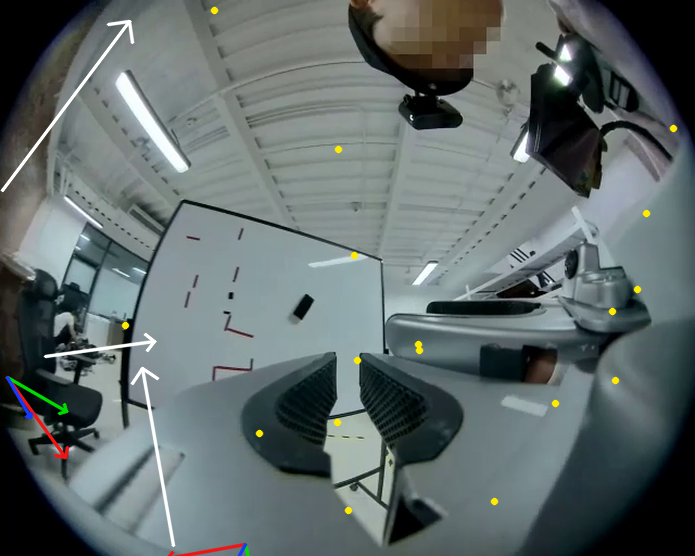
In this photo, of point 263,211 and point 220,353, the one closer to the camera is point 220,353.
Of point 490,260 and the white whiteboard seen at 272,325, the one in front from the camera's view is the white whiteboard seen at 272,325.
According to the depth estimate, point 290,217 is 2.41 meters from the camera.
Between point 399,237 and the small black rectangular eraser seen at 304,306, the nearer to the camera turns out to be the small black rectangular eraser seen at 304,306.
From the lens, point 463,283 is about 3.84 meters away.
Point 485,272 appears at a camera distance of 3.09 meters.
